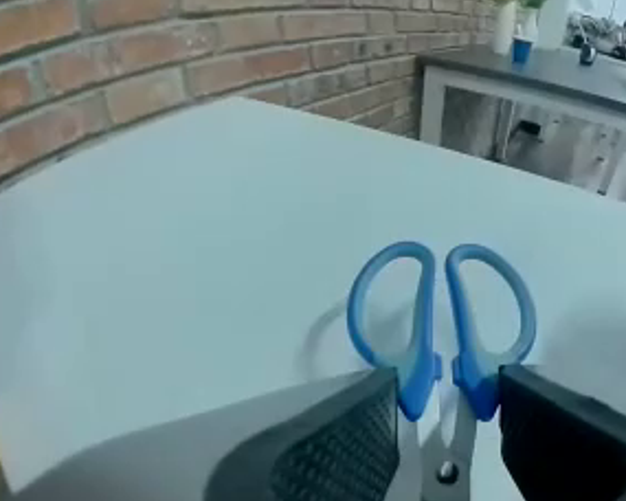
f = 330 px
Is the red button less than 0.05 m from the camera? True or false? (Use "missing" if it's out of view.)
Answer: missing
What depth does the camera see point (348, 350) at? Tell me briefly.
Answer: 0.155 m, roughly.
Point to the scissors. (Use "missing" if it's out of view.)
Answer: (418, 370)
